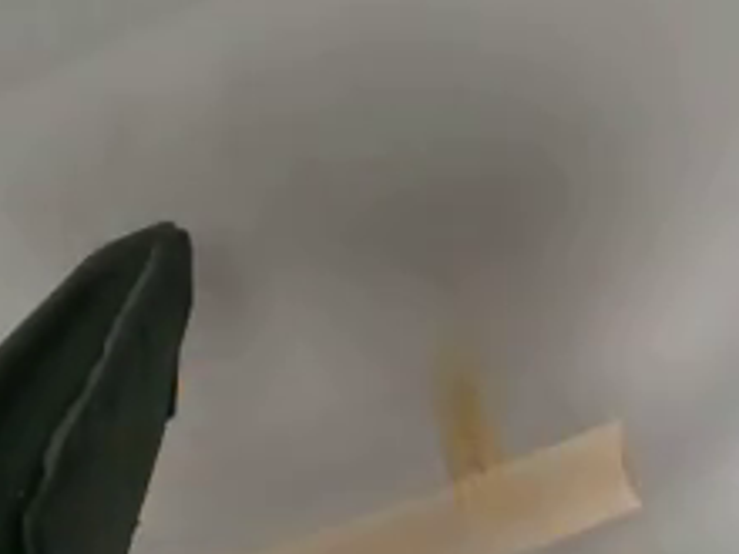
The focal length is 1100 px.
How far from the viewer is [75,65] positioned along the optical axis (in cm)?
13.1

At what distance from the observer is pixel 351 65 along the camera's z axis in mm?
142

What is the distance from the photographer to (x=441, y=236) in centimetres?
18.0

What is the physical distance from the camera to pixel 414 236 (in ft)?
0.583

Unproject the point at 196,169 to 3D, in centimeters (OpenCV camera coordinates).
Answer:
(-2.2, -1.4, 15.1)

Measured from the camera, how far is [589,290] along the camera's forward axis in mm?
205

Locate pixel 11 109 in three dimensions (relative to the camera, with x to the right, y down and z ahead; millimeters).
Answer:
(-41, -20, 135)

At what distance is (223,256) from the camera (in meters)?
0.170

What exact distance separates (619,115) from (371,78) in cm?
4.3

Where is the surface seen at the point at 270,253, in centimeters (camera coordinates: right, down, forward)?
(-1.5, -0.4, 17.2)

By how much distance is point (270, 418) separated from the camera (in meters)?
0.209

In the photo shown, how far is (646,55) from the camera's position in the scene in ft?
0.506

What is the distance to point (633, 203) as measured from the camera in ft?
0.606
